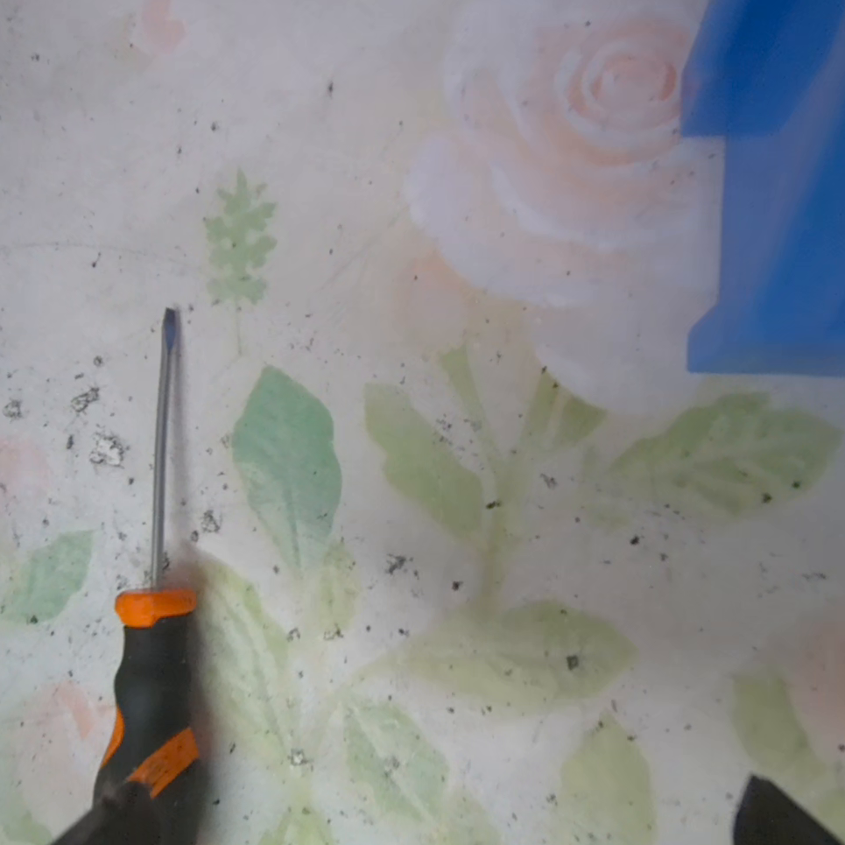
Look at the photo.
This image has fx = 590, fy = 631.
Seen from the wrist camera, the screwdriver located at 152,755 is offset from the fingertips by 7.2 centimeters to the left.
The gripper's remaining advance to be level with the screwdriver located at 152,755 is 4.2 centimeters.
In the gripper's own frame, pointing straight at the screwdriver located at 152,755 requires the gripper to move down.
